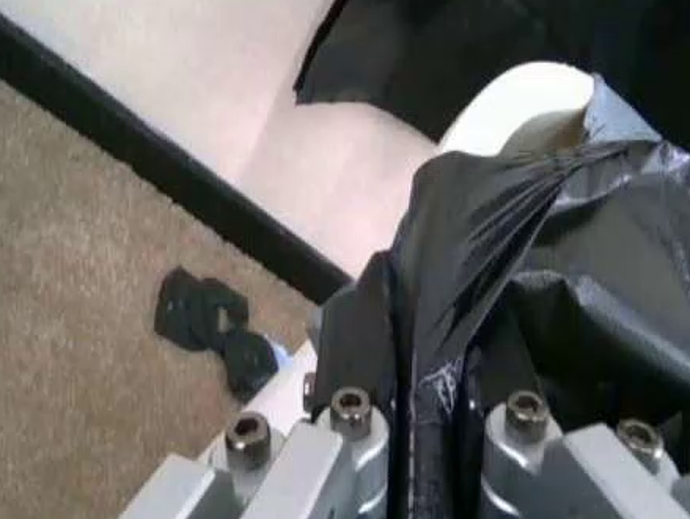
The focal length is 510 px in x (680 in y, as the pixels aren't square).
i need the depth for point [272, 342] about 0.538 meters
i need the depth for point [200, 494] about 0.074 meters
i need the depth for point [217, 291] about 0.519 meters
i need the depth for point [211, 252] about 0.534 meters
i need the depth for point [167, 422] about 0.443 meters
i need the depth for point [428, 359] about 0.100 meters
